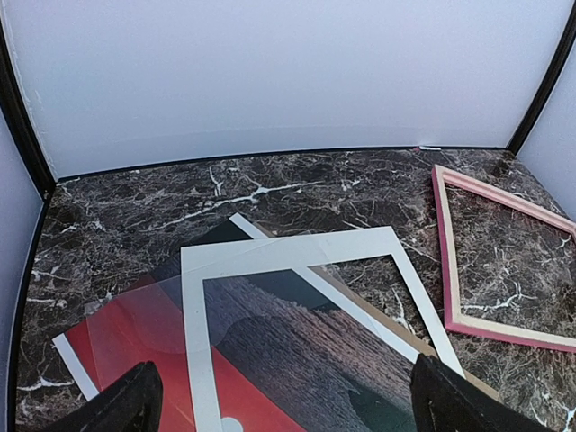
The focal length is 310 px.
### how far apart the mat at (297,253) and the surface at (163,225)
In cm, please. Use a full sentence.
The actual distance between the mat at (297,253) and the surface at (163,225) is close to 18.8 cm.

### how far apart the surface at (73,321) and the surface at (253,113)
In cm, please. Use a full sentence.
The actual distance between the surface at (73,321) and the surface at (253,113) is close to 41.1 cm.

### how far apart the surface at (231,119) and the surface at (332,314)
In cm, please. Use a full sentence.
The actual distance between the surface at (231,119) and the surface at (332,314) is close to 34.5 cm.

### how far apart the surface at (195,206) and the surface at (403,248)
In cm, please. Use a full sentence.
The actual distance between the surface at (195,206) and the surface at (403,248) is close to 30.8 cm.

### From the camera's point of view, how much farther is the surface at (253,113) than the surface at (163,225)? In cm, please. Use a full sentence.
The depth of the surface at (253,113) exceeds that of the surface at (163,225) by 9.0 cm.

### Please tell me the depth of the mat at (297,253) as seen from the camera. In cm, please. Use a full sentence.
The mat at (297,253) has a depth from the camera of 39.7 cm.

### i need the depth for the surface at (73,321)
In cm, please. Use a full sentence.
The surface at (73,321) lies at roughly 29.4 cm from the camera.

